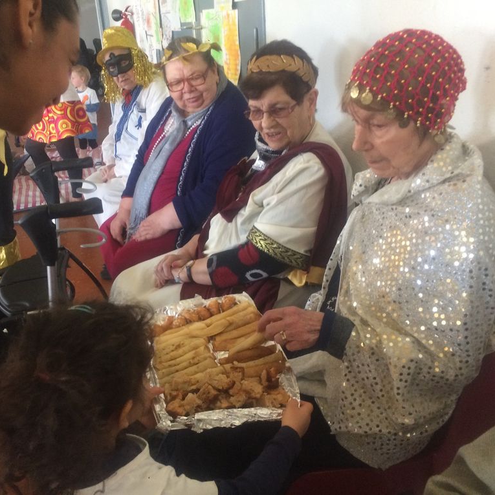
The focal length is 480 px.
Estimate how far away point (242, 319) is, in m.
1.238
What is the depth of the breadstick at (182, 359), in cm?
114.6
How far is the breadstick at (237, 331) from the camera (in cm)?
121.1
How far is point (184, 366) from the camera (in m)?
1.129
